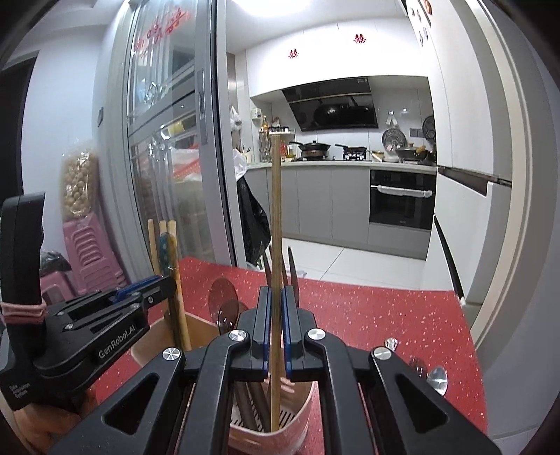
Prompt: Estimate depth: the surface at column 136, row 331.
Response: ~9.9 cm

Prompt: What's the distance to the surface at column 274, row 403 from the camera position?
Response: ~10.9 cm

Prompt: I want to know how far the surface at column 159, row 331 is from the camera.
Response: ~18.2 cm

Prompt: What is the depth separation between the surface at column 233, row 209 and the surface at column 357, row 258, the farther of the two?
Response: ~114.6 cm

Prompt: Quick check: how far is the surface at column 218, row 168 from the surface at column 233, row 209?
Response: ~12.1 cm

